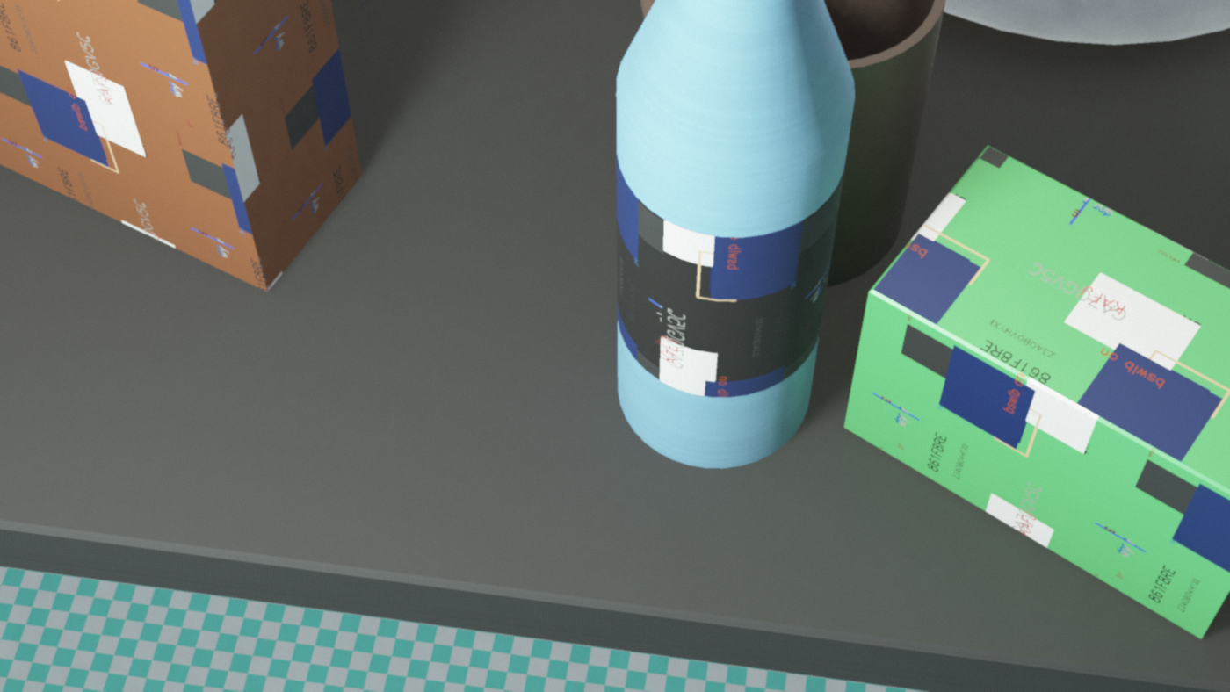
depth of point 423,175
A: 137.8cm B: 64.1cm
B
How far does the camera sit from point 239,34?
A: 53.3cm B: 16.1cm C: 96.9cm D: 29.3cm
A
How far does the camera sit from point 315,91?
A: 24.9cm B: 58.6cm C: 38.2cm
B
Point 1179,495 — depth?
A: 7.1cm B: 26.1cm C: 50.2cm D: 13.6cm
C
